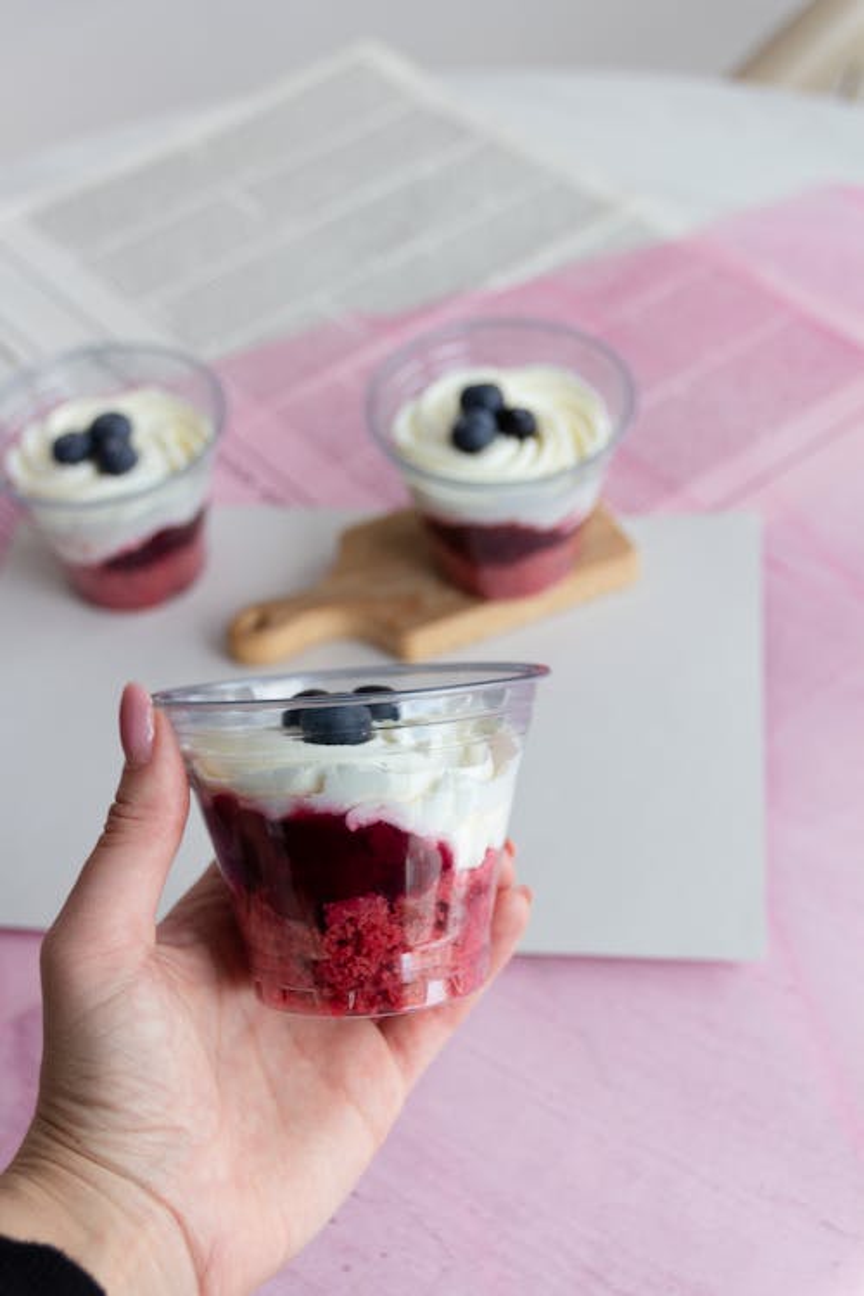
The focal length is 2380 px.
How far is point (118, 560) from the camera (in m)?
0.792
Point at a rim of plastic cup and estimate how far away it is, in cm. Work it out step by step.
Location: (374, 673)
Endpoints: (152, 700), (546, 669)
Size in pixels = √((546 - 152)² + (700 - 669)²) = 395 px
True size ≈ 9.4 cm
Distance = focal length × true size / size in pixels = 2380 × 9.4 / 395 = 56.6 cm
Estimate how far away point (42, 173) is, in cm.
105.6
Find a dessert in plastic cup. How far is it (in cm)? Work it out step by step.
Location: (358, 825)
Endpoints: (351, 673), (372, 1015)
Size in pixels = √((372 - 351)² + (1015 - 673)²) = 343 px
True size ≈ 8.2 cm
Distance = focal length × true size / size in pixels = 2380 × 8.2 / 343 = 56.9 cm
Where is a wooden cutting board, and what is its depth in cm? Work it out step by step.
Location: (415, 595)
Endpoints: (228, 626), (636, 560)
Size in pixels = √((636 - 228)² + (626 - 560)²) = 413 px
True size ≈ 13.9 cm
Distance = focal length × true size / size in pixels = 2380 × 13.9 / 413 = 80.1 cm
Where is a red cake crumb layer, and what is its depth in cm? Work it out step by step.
Location: (351, 909)
Endpoints: (216, 854), (486, 961)
Size in pixels = √((486 - 216)² + (961 - 854)²) = 290 px
True size ≈ 7.1 cm
Distance = focal length × true size / size in pixels = 2380 × 7.1 / 290 = 58.3 cm
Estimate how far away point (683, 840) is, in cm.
71.2
